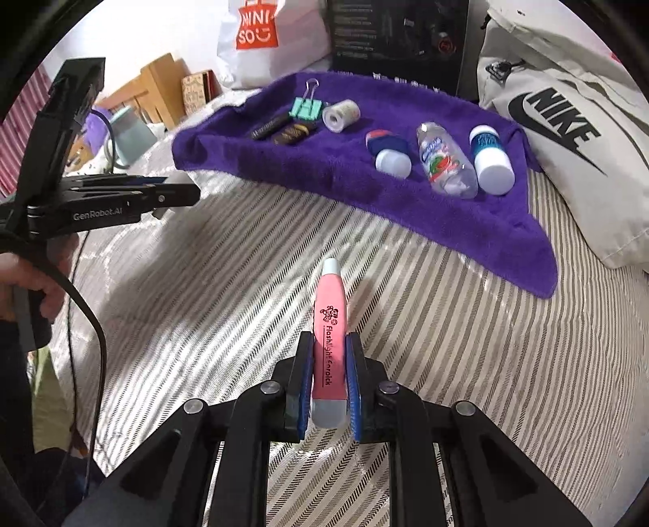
1. distance camera the point at (495,410)
Report lengths in cm.
Around 11.1 cm
2. what's the real distance the point at (387,112) to the point at (228,175)
Report lengths in cm.
Around 20.5 cm
3. Along the optical axis, what's the offset from the pink flashlight earpick seen at (329,324) to the point at (358,284) in cm?
Around 3.5 cm
4. Say the depth of the point at (327,370). Report lengths in cm.
Around 11.3 cm
5. Please compute the straight-line distance between the pink flashlight earpick seen at (329,324) and the point at (495,410). Report lengths in cm.
Around 11.8 cm
6. camera to the point at (350,339) distance pls
Report lengths in cm.
Around 11.4 cm
7. Camera-to-point at (228,175) range in cm?
Around 22.9 cm
